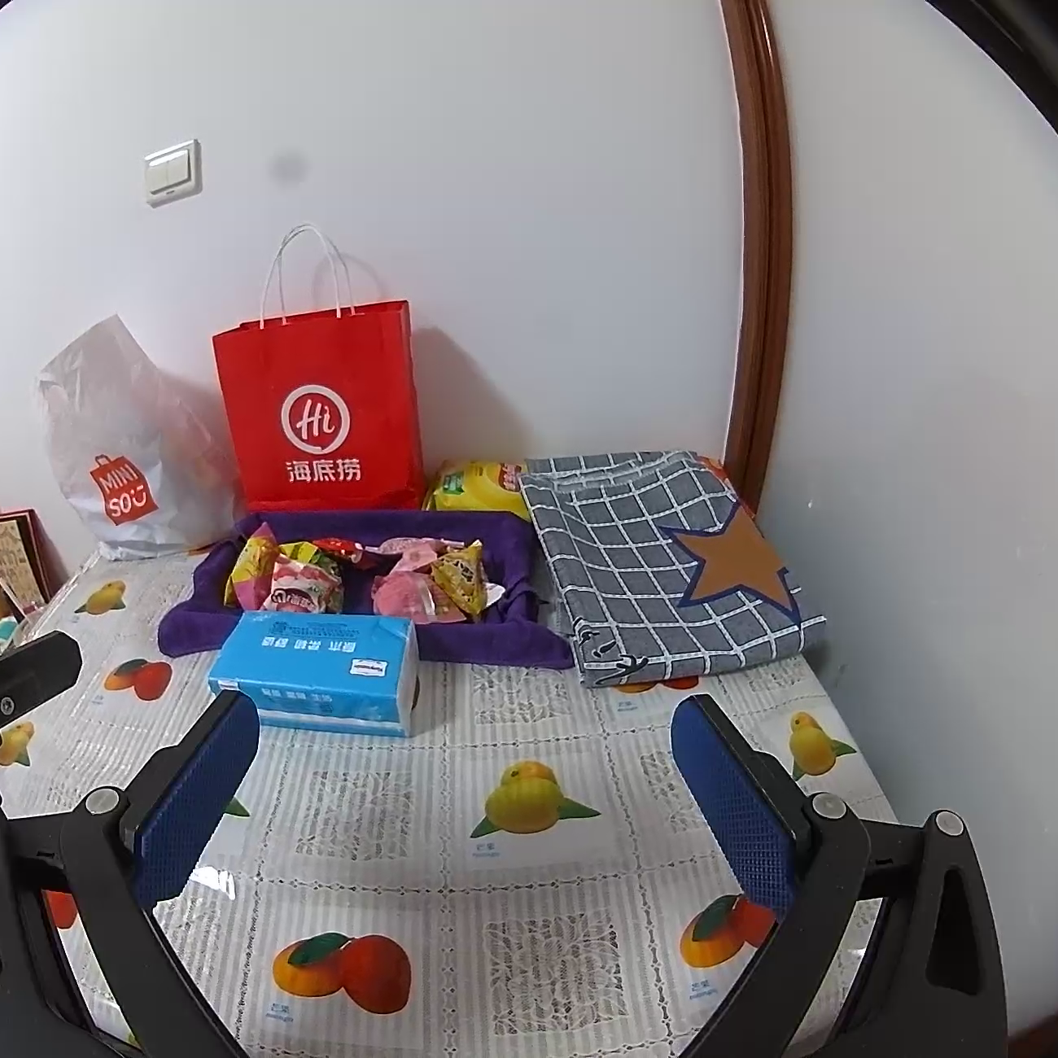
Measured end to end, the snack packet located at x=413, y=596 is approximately 7 cm.
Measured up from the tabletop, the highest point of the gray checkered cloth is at 8 cm.
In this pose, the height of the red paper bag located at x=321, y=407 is 26 cm.
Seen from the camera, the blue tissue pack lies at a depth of 35 cm.
